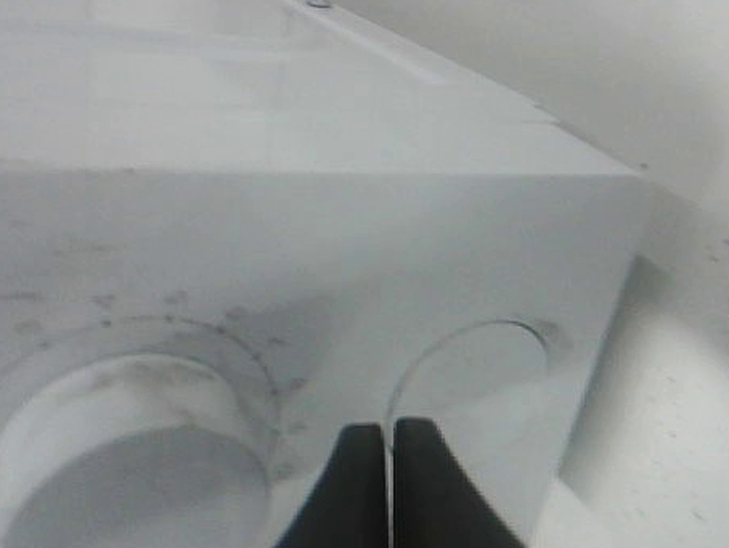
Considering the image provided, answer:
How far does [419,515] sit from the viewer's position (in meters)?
0.09

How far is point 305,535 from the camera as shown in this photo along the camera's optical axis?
0.278 feet

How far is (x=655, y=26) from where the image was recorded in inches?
6.18

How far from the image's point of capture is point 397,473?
0.331ft

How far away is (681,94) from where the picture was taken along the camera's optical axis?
15.0cm

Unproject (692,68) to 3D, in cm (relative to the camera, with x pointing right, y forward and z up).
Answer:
(6.0, 14.8, 3.8)

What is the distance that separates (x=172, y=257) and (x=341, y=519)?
4.2cm

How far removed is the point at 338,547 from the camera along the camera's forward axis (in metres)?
0.08

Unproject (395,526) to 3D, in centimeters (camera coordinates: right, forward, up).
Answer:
(0.4, 9.1, -2.9)

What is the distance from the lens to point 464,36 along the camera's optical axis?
215 millimetres

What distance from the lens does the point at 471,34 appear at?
0.21 metres

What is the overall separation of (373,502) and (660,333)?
0.282 feet

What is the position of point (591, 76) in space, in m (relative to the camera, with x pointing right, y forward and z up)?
(0.048, 0.171, 0.042)

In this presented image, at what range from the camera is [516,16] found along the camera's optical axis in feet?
0.64
